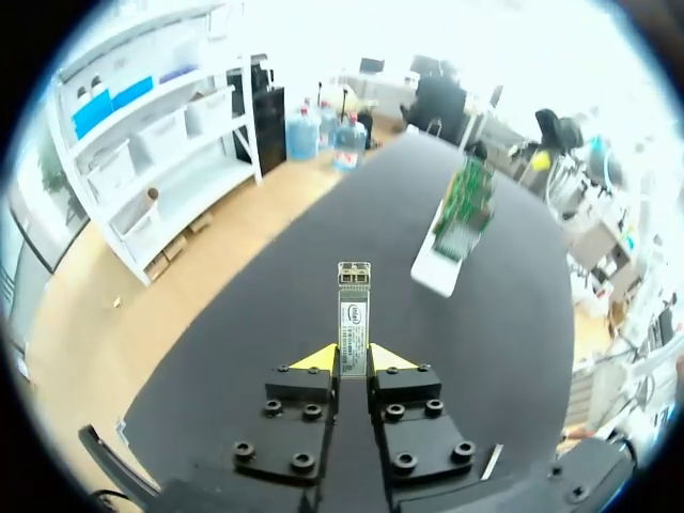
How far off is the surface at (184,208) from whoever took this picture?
Approximately 113.2 cm.
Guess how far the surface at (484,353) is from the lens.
28.9 cm or so.
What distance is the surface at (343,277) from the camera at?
The camera is 11.1 cm from the surface at (343,277).
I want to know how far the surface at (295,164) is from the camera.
183.4 cm from the camera.
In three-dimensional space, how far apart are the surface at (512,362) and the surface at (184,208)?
Close to 168.6 cm.
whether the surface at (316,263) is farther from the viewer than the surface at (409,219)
nope
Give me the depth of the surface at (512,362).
Its depth is about 28.0 cm.
